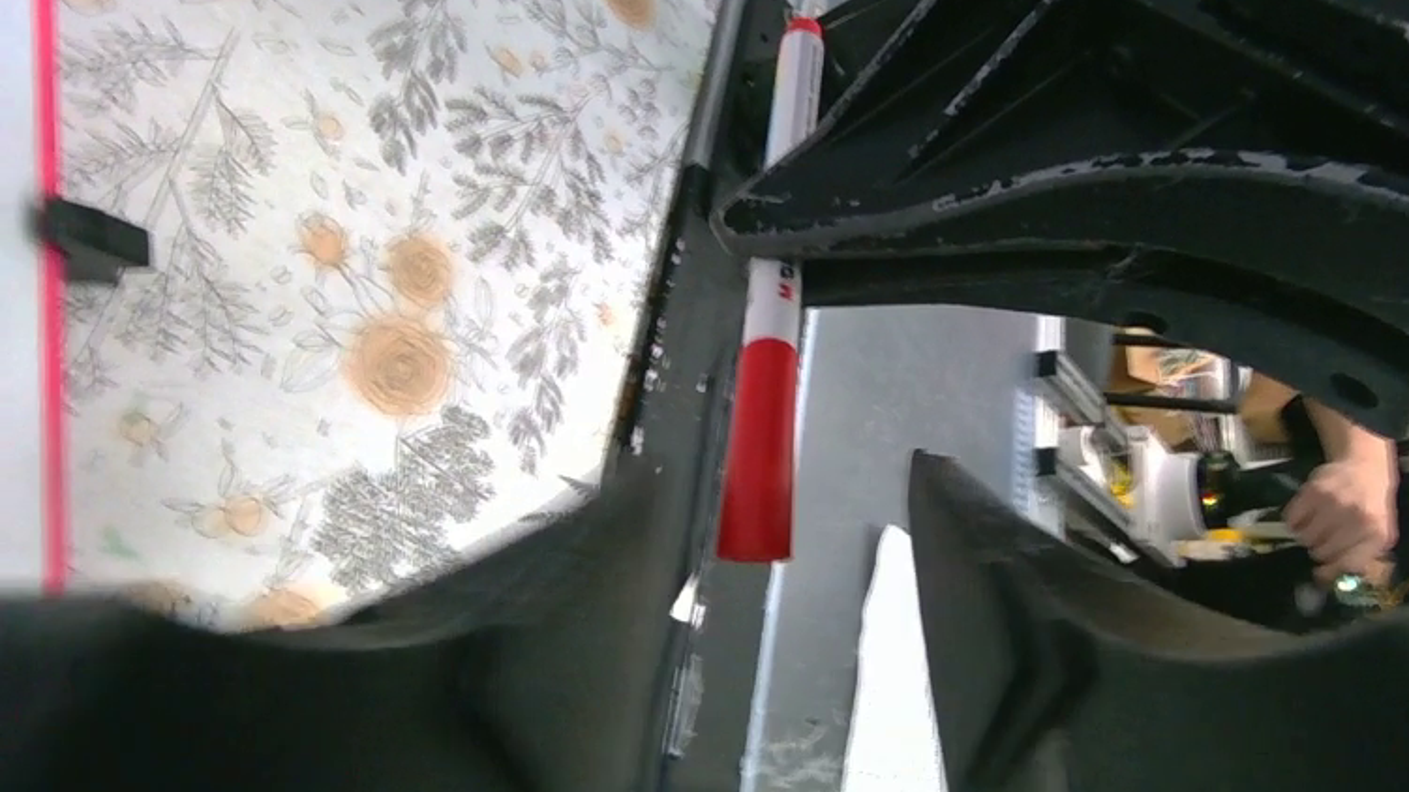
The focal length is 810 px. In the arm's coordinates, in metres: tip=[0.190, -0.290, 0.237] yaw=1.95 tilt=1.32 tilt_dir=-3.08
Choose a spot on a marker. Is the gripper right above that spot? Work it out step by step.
Marker: at (758, 464)
Where the gripper would land: (301, 540)
Gap right in the picture ≈ -0.015 m (measured in the arm's xy plane; from this camera angle, the point appears right of the landing spot)
Gap up in the picture ≈ -0.002 m
Picture right, in the arm's axes = (cos(yaw), sin(yaw)) = (cos(1.95), sin(1.95)) = (-0.370, 0.929)
Picture up, in the arm's axes = (-sin(yaw), cos(yaw)) = (-0.929, -0.370)
Move = gap right * picture right + gap up * picture up = -0.015 * (-0.370, 0.929) + (-0.002) * (-0.929, -0.370) = (0.007, -0.013) m
Target = tip + move = (0.190, -0.290) + (0.007, -0.013) = (0.197, -0.303) m
Distance to move = sqrt(0.007^2 + (-0.013)^2) = 0.015 m
Lined up (within 0.02 m)? 0.015 < 0.02, so yes
